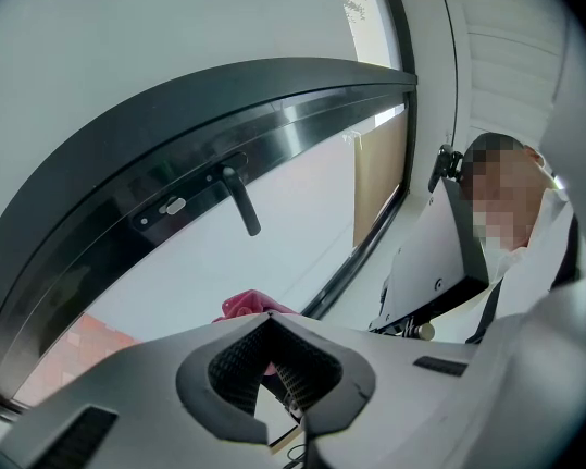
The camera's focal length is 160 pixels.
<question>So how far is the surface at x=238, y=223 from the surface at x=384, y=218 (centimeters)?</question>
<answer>101.3 cm</answer>
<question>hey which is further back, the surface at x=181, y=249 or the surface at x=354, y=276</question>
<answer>the surface at x=354, y=276</answer>
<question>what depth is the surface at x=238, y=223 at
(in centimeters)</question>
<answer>32.4 cm</answer>
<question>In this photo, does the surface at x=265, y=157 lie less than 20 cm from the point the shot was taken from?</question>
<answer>no</answer>
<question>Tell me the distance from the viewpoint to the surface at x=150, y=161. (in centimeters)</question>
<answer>13.8 cm</answer>
